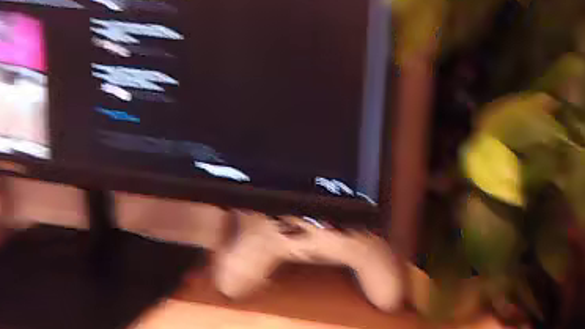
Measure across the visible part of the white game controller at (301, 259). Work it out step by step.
Actual size: about 15.8 cm
Endpoints: (218, 253), (400, 268)
Apparent size = sqrt((400 - 218)^2 + (268 - 253)^2) = 183 px
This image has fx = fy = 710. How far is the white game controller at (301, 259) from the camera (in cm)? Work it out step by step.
Depth = focal length * actual size / apparent size = 710 * 15.8 / 183 = 61.3 cm
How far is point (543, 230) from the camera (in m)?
0.474
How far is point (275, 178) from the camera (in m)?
0.489
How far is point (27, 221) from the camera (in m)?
0.701
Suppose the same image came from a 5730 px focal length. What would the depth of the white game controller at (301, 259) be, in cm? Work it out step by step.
Depth = focal length * actual size / apparent size = 5730 * 15.8 / 183 = 494.7 cm
